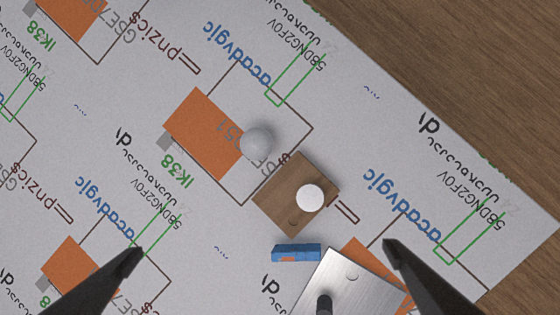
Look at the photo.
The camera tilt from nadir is 9°.
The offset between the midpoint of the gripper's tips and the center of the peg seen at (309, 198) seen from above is 0.016 metres.
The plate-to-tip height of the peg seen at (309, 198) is 0.018 metres.
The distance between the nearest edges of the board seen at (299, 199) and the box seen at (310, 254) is 0.009 metres.
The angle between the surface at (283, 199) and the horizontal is 0°.
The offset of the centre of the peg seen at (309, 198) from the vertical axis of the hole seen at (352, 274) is 0.105 metres.
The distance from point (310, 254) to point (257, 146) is 0.134 metres.
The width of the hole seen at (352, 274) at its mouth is 0.015 metres.
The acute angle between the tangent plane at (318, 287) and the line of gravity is 90°.
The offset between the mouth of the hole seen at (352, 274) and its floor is 0.004 metres.
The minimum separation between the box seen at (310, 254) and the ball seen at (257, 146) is 0.106 metres.
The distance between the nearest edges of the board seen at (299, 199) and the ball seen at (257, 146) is 0.020 metres.
